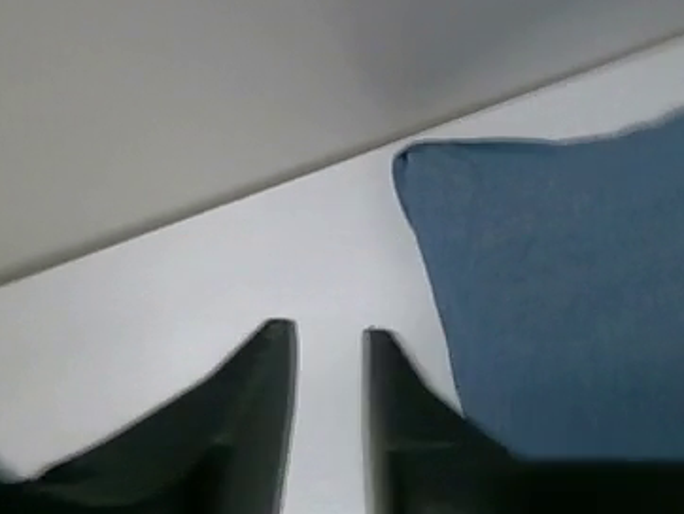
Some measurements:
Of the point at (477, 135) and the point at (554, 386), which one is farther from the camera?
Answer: The point at (477, 135) sits farther back.
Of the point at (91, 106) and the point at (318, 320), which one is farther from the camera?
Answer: The point at (318, 320) sits farther back.
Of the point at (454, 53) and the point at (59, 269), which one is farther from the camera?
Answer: The point at (59, 269) sits farther back.
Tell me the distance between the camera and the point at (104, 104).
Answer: It's roughly 41.4 cm from the lens.
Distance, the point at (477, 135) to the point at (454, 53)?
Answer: approx 7.4 cm
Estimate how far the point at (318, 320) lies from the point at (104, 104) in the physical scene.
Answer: Around 19.1 cm, point to point.
